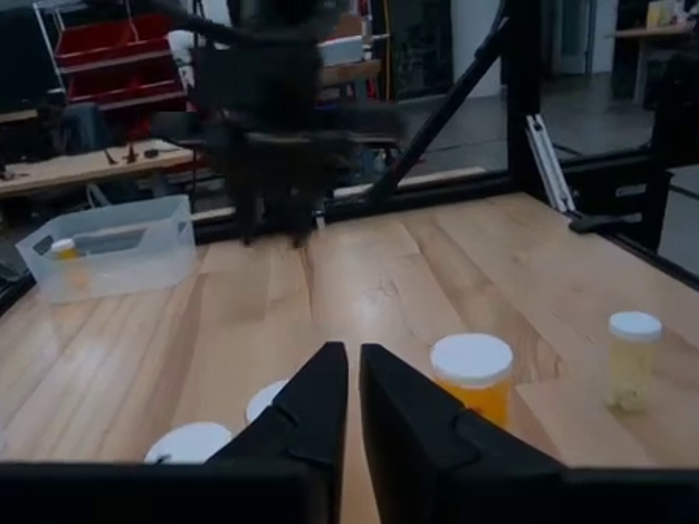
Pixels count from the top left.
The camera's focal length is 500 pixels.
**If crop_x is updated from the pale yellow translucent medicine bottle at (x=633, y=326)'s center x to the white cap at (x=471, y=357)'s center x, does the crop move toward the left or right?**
left

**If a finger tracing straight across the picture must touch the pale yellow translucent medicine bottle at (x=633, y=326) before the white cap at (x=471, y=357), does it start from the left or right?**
right

